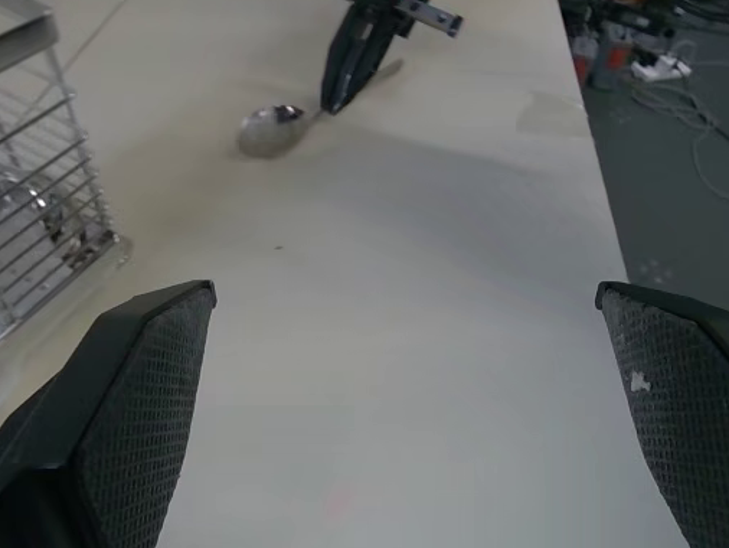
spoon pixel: <273, 127>
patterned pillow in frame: False
